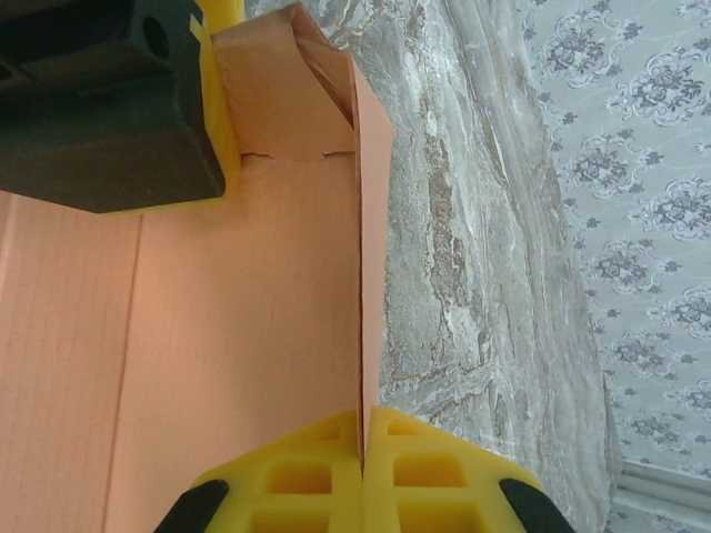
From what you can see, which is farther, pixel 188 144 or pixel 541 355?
pixel 541 355

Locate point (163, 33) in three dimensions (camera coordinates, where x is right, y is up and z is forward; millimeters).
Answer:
(-31, 38, 69)

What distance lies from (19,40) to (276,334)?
89 millimetres

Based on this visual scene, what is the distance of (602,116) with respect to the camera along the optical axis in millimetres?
419

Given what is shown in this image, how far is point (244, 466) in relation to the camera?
0.068m

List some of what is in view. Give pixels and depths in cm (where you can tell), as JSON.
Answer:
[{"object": "floor panel", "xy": [222, 327], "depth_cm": 13.2}, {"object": "side wall", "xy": [372, 222]}]

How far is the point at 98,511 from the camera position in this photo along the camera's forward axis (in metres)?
0.138

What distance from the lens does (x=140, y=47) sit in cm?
6.4

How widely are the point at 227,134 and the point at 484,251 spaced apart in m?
0.266

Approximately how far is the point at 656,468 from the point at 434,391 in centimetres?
48.1

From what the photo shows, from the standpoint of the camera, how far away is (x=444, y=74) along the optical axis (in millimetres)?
310

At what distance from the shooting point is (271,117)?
0.359 feet

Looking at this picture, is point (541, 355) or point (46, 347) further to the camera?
point (541, 355)

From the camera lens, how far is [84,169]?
0.284 ft

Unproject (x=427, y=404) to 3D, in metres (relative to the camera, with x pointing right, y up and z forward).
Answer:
(0.045, -0.088, 0.276)

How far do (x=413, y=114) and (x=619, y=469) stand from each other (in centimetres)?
53.0

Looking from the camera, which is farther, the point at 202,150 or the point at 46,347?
the point at 46,347

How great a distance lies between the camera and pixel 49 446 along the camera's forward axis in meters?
0.131
